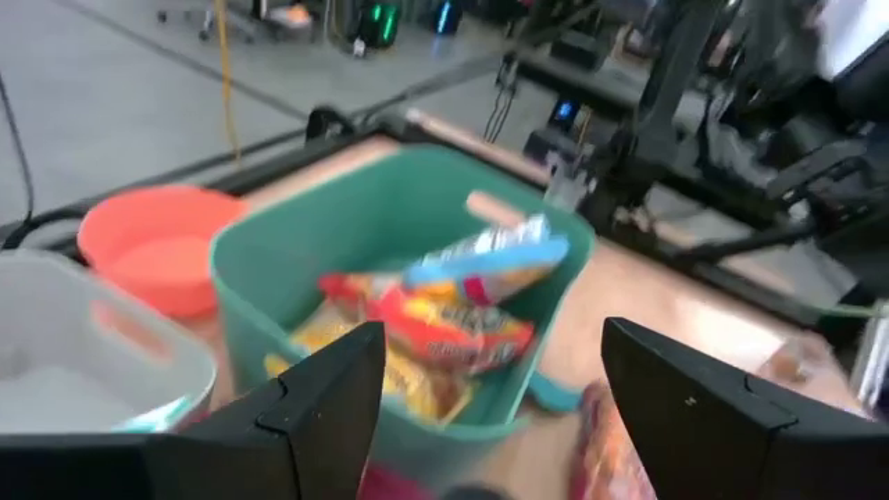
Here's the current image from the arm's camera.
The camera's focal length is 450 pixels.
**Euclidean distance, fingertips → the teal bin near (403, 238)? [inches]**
~13.5 in

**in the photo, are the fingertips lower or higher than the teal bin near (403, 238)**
lower

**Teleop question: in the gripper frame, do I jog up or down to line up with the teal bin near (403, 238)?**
down

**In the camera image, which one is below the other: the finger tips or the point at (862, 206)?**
the finger tips

